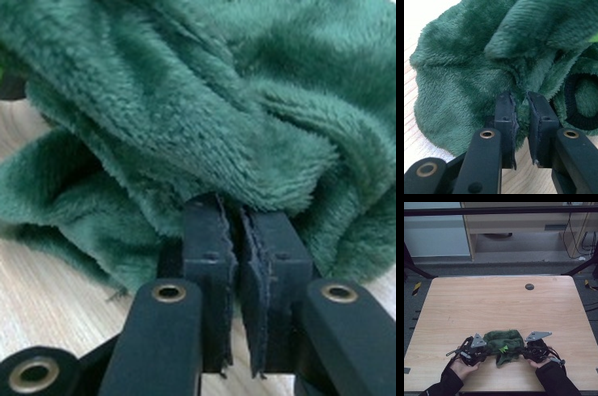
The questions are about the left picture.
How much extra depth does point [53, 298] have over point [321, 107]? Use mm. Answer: 62
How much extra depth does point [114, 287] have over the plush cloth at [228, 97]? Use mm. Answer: 60
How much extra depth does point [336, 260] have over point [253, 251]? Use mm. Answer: 23
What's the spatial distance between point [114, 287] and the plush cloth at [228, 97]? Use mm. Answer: 88
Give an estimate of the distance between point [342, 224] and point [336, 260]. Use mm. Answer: 13
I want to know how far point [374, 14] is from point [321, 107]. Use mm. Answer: 25
